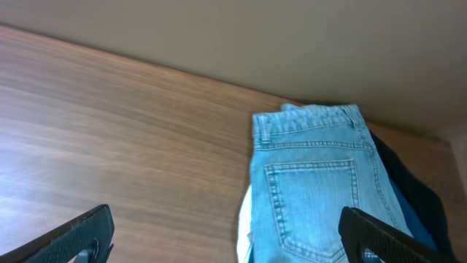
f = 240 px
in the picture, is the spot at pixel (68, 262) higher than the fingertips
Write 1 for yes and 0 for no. 0.
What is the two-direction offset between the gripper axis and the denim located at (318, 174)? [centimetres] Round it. To line the gripper up with the denim located at (318, 174) in its own frame, it should move 12 cm to the right and 12 cm down.
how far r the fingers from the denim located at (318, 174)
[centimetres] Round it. Around 26 cm, I'd say.
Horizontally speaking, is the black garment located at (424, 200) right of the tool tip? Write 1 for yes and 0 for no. 1
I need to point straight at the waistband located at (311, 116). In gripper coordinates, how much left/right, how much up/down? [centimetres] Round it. To center the waistband located at (311, 116) on the tool axis, the gripper moves 13 cm to the right and 7 cm down.
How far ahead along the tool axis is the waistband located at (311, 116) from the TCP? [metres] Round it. About 0.29 m.
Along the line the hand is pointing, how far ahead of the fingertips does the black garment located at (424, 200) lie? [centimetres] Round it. 23 cm ahead.
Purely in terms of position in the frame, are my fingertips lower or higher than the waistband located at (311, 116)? The fingertips are lower in the frame.
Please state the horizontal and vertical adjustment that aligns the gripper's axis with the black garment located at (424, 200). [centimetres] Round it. The gripper should go 31 cm to the right and 19 cm down.
